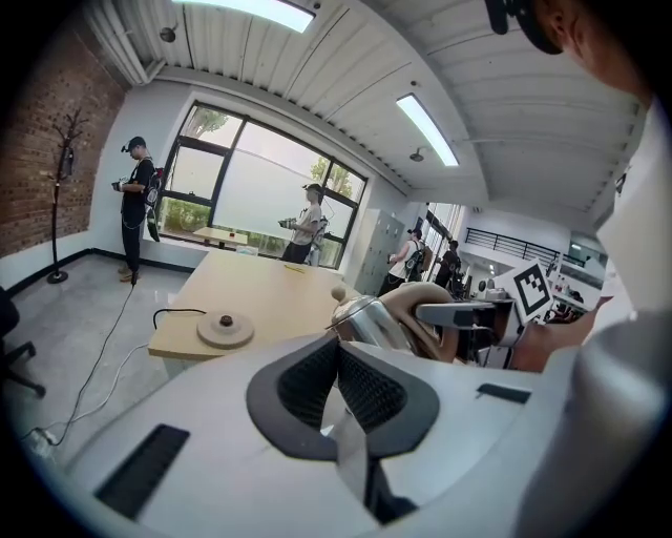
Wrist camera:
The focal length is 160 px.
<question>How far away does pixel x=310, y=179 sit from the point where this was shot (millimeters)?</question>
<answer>2638 mm</answer>
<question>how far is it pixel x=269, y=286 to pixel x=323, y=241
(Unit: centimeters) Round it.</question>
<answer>250 cm</answer>
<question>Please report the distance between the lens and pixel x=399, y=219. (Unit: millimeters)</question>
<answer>3689 mm</answer>
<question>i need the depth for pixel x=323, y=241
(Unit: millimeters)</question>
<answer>3180 mm</answer>
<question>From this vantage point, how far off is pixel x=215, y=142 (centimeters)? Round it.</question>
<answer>165 cm</answer>
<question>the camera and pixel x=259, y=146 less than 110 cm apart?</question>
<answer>No</answer>
